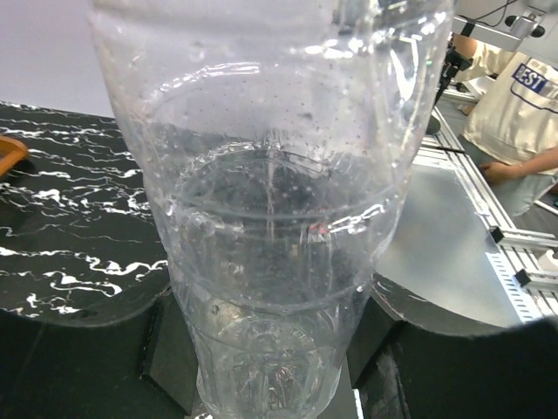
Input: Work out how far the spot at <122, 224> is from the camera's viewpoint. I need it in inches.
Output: 22.8in
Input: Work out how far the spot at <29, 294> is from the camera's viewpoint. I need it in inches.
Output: 18.4in
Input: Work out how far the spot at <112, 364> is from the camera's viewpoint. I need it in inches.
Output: 2.4in
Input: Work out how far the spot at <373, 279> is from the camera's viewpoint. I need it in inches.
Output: 4.1in
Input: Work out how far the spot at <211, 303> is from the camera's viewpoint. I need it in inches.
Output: 3.5in
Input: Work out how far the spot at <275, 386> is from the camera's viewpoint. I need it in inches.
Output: 4.0in
